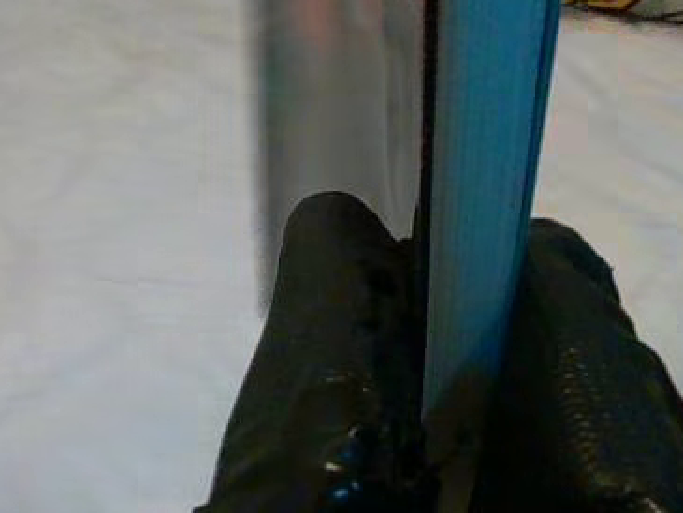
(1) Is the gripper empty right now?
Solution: No, there's a flat blue-edged item between its fingers.
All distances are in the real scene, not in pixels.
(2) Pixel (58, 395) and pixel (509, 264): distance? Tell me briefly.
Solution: Best guess: 350mm.
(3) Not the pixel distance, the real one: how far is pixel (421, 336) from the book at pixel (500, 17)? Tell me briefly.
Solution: Looks like 28mm.
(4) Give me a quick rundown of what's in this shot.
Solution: Two dark gripper fingers are holding an upright, book-like object with a blue edge over a pale surface, with a bit of something patterned in the top right corner.
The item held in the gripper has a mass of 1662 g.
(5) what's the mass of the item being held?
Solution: The held item has a mass of 1662 g.
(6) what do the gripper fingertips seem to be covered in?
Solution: Black rubber or tape-like material
